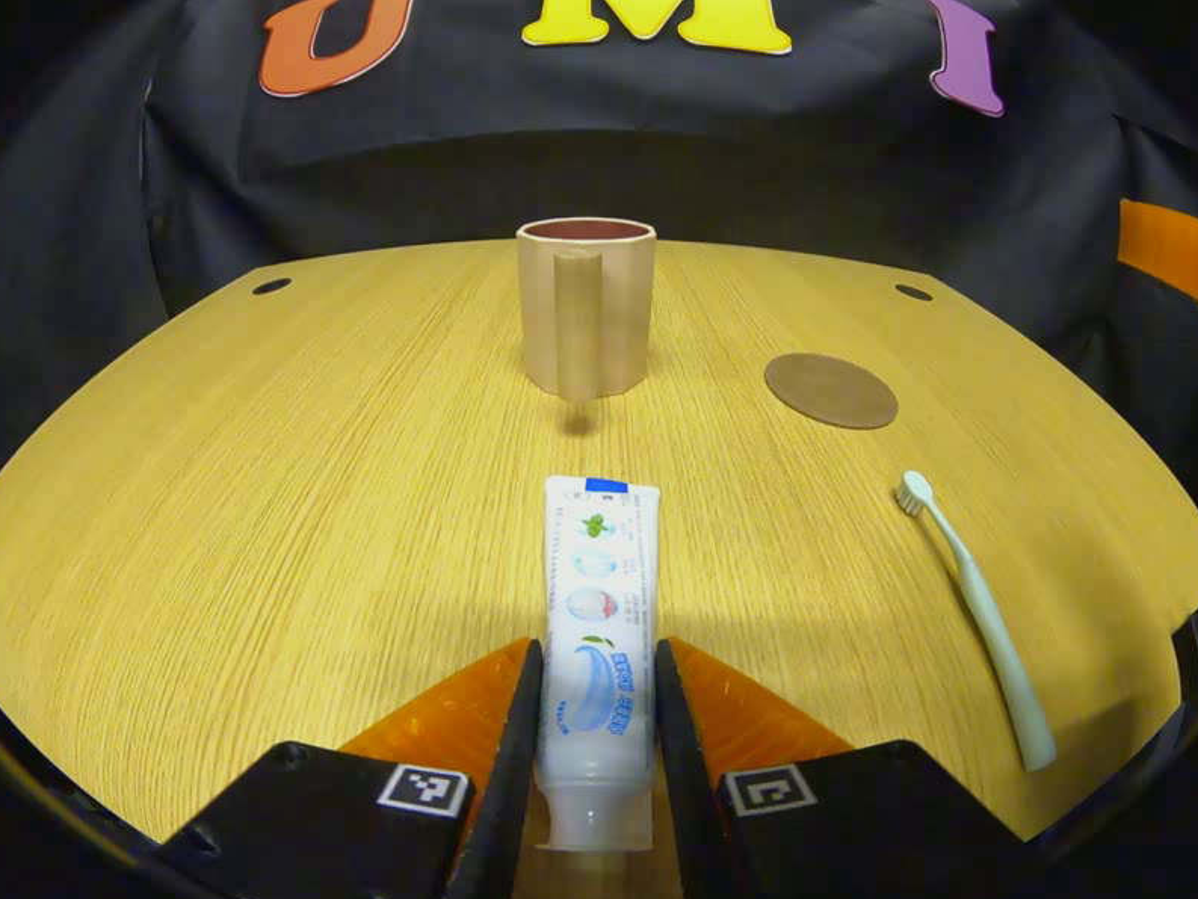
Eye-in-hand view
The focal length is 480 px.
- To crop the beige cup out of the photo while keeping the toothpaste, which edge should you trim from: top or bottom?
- top
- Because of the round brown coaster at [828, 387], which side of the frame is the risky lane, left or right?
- right
